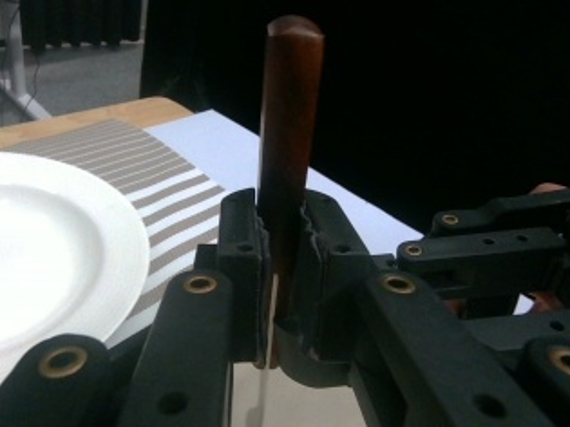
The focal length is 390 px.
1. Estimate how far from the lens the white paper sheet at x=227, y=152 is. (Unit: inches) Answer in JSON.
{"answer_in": 18.8}
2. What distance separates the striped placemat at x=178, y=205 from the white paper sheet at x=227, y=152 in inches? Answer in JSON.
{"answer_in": 5.1}
